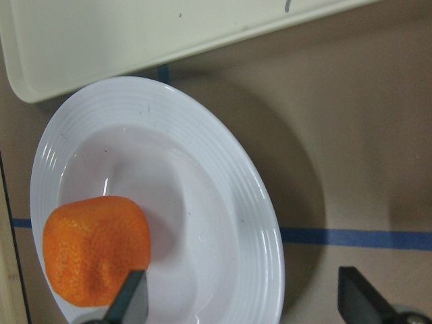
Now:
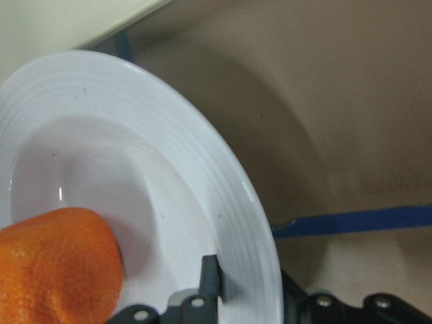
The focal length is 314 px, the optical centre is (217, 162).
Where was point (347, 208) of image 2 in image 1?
[336, 225]
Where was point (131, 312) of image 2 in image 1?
on the gripper
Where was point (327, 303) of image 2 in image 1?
on the gripper
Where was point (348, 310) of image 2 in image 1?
on the gripper
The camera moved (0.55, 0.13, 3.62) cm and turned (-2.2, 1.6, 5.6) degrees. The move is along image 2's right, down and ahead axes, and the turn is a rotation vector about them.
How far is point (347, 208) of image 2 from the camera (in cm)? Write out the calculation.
Same point in image 1: (336, 225)
Lens distortion: small
Without the rotation = (336, 225) rotated by (2.2, -1.6, -5.6) degrees = (330, 201)
Disparity in x = 330 - 347 = -17 px
Pixels from centre = 330 - 217 = 113 px
Depth = (focal length · move right - pixels from centre · move ahead) / disparity = (314 · 0.55 - 113 · 3.62) / (-17) = (172.7 - 409.06) / (-17) = -236.36 / (-17) = 13.9 cm
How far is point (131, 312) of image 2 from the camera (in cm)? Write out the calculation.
Same point in image 1: it moves with the camera, so can't triangulate
Depth ≈ 10.7 cm
